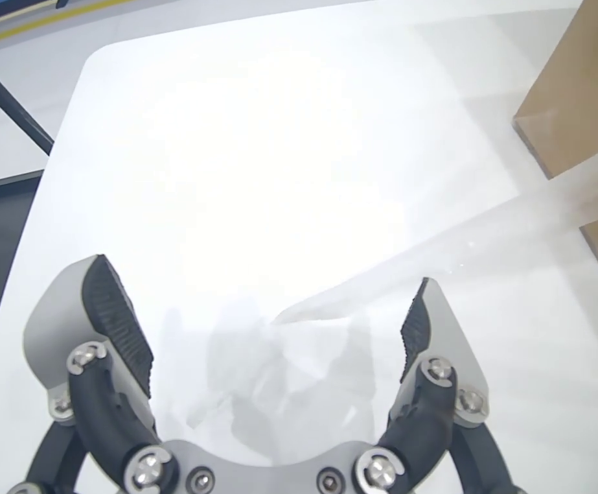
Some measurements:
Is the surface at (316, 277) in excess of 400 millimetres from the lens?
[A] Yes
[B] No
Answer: B
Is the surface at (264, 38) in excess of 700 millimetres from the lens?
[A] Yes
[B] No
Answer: B
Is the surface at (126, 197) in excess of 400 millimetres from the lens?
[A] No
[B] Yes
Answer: A
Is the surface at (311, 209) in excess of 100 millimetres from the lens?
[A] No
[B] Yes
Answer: B
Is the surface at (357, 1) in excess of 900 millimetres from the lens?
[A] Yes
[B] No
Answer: A
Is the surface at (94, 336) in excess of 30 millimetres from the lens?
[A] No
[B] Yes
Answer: B
